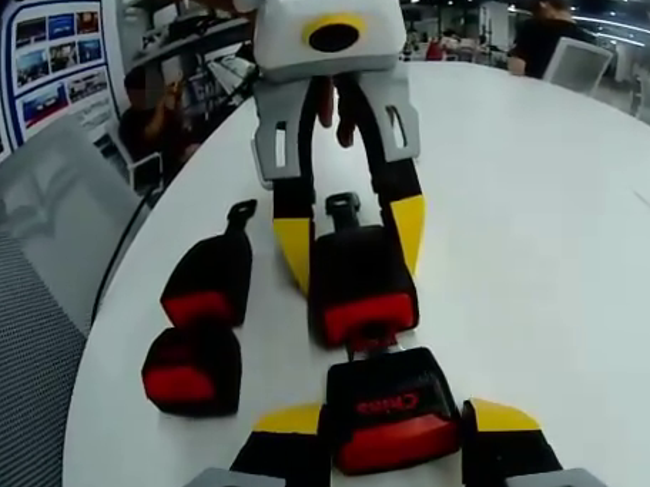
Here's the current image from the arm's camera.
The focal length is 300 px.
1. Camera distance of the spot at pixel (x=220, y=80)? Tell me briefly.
It's about 0.899 metres away.
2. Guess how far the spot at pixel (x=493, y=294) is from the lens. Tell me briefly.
Around 0.155 metres.
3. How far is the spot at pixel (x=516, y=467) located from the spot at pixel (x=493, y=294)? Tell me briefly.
About 0.122 metres, straight-line.
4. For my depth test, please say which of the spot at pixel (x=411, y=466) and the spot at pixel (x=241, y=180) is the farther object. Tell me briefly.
The spot at pixel (x=241, y=180).
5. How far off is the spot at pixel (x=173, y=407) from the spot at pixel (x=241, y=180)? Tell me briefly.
roughly 0.291 metres
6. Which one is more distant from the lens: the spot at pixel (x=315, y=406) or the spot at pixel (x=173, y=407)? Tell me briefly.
The spot at pixel (x=173, y=407), I'd say.
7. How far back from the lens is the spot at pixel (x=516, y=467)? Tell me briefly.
Maybe 0.048 metres.
